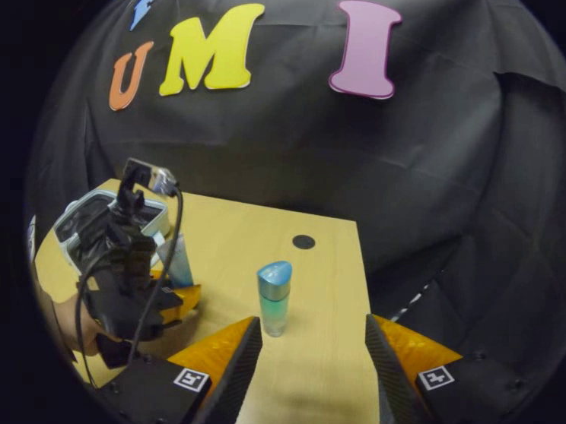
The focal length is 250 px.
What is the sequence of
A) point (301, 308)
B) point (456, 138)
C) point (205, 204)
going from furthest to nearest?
point (205, 204) → point (456, 138) → point (301, 308)

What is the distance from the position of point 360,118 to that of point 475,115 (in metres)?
0.368

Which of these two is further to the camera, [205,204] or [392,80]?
[205,204]

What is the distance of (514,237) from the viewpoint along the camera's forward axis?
49.4 centimetres

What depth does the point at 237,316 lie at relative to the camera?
40.1cm

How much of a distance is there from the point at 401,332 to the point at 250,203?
71.6 cm

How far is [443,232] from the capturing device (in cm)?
72.4

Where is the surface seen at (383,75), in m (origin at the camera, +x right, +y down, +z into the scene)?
(0.245, -0.410, 0.521)

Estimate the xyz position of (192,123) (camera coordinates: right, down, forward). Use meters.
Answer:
(-0.280, -0.310, 0.689)

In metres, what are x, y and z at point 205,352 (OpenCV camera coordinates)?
(-0.039, 0.074, 0.097)

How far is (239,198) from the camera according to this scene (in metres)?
0.794

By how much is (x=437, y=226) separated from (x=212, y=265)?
0.704 meters

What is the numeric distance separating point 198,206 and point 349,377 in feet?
2.172

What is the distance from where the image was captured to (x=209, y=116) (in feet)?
2.192

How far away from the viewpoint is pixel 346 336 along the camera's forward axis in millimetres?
374

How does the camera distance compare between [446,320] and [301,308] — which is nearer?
[301,308]

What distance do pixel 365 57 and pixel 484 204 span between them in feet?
2.080

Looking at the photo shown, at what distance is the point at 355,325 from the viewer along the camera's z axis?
398 mm

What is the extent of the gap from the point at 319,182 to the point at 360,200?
0.445 feet

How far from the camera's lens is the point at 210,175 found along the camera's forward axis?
769 millimetres

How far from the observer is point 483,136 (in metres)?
0.551

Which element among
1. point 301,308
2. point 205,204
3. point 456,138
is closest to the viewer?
point 301,308

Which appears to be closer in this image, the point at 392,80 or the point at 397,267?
the point at 392,80
